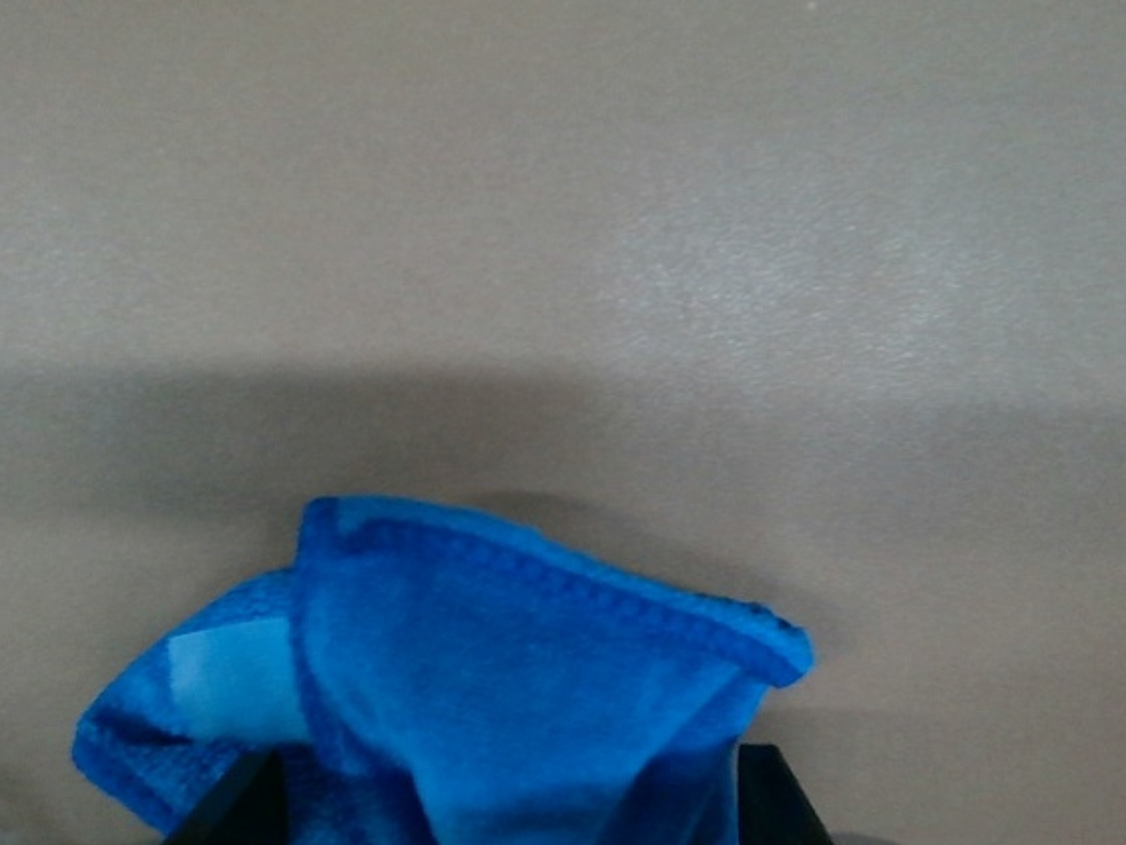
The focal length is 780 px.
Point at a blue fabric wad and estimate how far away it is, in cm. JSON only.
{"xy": [502, 717], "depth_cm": 13.4}
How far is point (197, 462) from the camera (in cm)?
15.5
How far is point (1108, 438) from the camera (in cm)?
15.5
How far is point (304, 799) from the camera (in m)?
0.144
